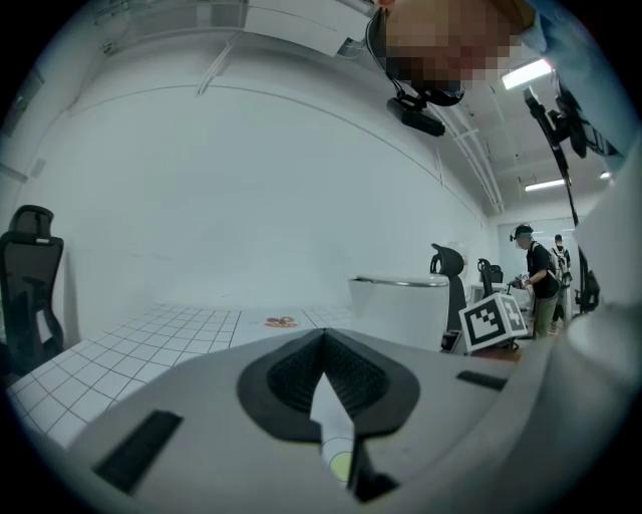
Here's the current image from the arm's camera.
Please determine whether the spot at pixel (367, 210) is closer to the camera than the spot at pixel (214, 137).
No
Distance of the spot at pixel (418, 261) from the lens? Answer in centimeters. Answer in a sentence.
The distance from the camera to the spot at pixel (418, 261) is 120.3 cm.
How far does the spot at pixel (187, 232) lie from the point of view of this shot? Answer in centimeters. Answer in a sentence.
The spot at pixel (187, 232) appears at a camera distance of 52.3 cm.
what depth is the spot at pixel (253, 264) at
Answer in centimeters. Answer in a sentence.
The distance from the camera to the spot at pixel (253, 264) is 64.9 cm.
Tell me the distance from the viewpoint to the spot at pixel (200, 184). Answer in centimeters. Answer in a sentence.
The distance between the lens and the spot at pixel (200, 184) is 53.8 cm.
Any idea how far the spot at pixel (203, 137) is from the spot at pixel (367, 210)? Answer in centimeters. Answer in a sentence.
The spot at pixel (367, 210) lies at a distance from the spot at pixel (203, 137) of about 103.2 cm.
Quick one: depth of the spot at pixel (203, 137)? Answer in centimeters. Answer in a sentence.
The scene depth at the spot at pixel (203, 137) is 51.8 cm.
